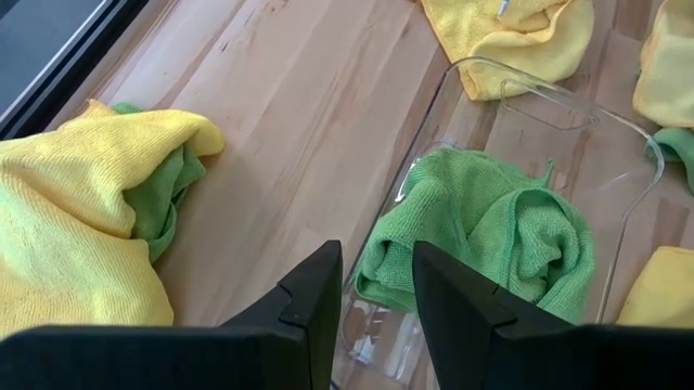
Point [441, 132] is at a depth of 36.5 centimeters.
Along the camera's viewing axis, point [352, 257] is 32.3 centimeters out.
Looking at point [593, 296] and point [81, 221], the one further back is point [593, 296].
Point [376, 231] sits 23.6 centimeters from the camera.
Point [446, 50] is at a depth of 39.3 centimeters.
